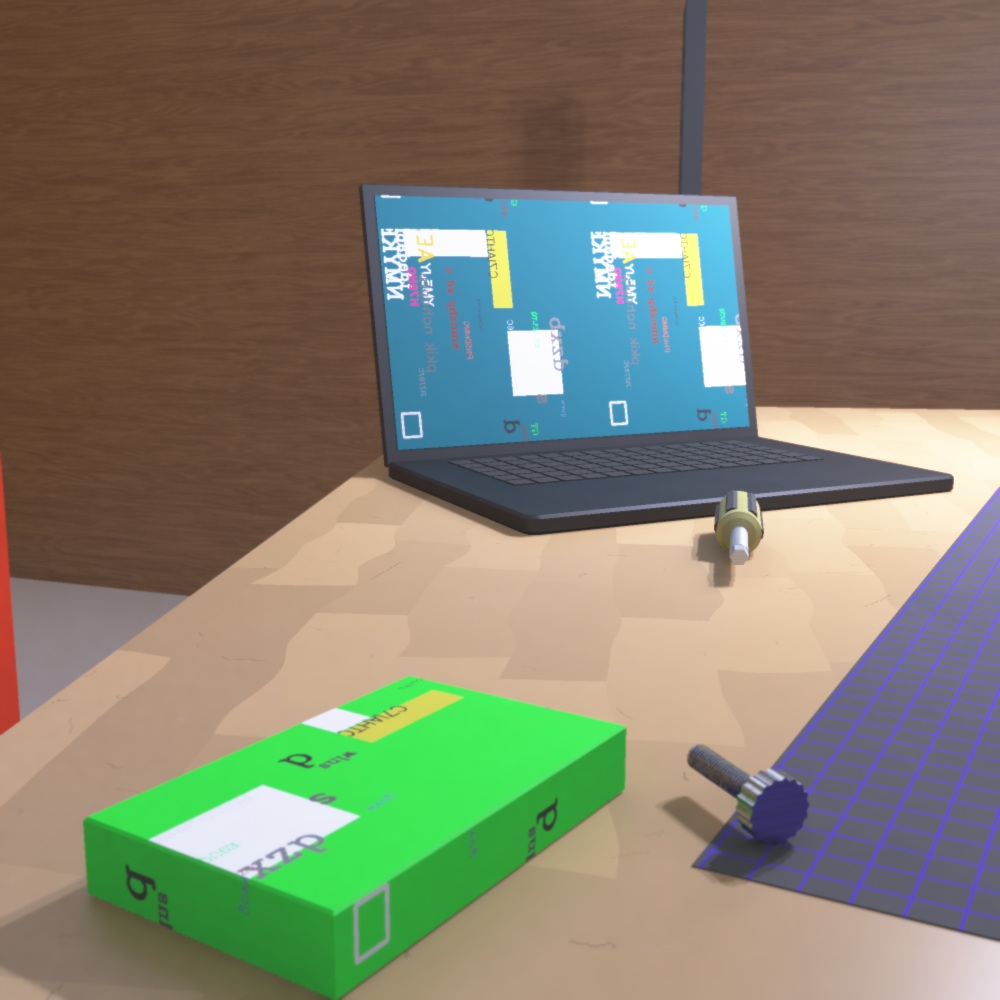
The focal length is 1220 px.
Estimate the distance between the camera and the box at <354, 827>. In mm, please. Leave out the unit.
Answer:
296
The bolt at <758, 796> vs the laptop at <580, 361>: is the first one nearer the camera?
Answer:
Yes.
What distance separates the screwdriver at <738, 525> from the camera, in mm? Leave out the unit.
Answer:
660
